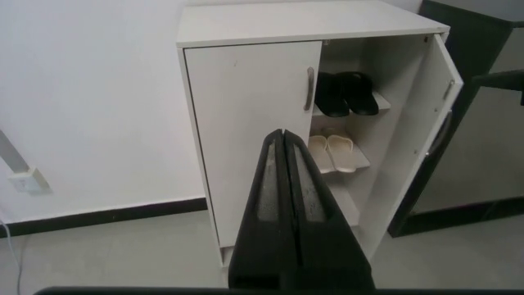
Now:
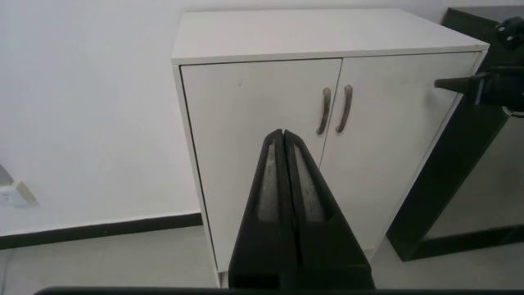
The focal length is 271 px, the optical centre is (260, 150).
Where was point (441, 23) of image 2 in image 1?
[417, 12]
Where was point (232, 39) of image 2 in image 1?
[227, 27]
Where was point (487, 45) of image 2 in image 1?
[448, 27]
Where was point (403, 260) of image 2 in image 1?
[392, 236]
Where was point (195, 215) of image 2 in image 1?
[200, 199]
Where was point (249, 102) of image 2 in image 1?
[243, 80]
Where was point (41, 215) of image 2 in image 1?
[54, 202]
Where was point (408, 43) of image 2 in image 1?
[378, 27]
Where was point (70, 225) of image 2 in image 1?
[81, 212]
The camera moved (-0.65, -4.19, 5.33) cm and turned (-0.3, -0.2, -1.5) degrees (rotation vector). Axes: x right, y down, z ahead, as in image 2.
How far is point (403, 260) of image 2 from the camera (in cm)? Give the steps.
In image 1: (392, 236)
Lens distortion: small
With the camera's turn undone = (392, 236) rotated by (0.3, 0.2, 1.5) degrees = (391, 238)
Parallax in y = 238 - 260 = -22 px
Pixels from centre = 238 - 150 = 88 px
Depth = (focal length * move down - pixels from centre * move ahead) / parallax = (271 * (-4.19) - 88 * 5.33) / (-22) = (-1135.49 - 469.04) / (-22) = -1604.53 / (-22) = 72.9 cm
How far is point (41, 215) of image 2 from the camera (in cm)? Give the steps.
In image 1: (54, 202)
Lens distortion: small
With the camera's turn undone = (54, 202) rotated by (0.3, 0.2, 1.5) degrees = (54, 195)
Parallax in y = 195 - 215 = -20 px
Pixels from centre = 195 - 150 = 45 px
Depth = (focal length * move down - pixels from centre * move ahead) / parallax = (271 * (-4.19) - 45 * 5.33) / (-20) = (-1135.49 - 239.85) / (-20) = -1375.34 / (-20) = 68.8 cm
